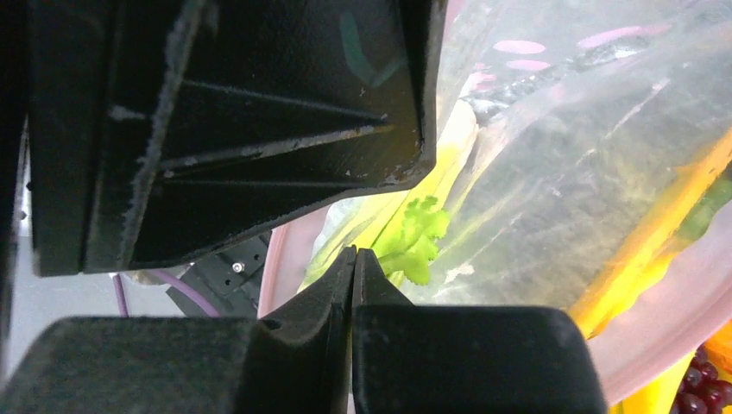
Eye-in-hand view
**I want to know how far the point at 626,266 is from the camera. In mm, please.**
337mm

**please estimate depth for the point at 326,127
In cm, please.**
6.4cm

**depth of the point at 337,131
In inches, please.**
2.6in

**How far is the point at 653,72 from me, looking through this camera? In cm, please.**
40.2cm

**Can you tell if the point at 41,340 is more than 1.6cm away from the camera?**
yes

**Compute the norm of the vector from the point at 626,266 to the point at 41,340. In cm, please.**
40.2cm

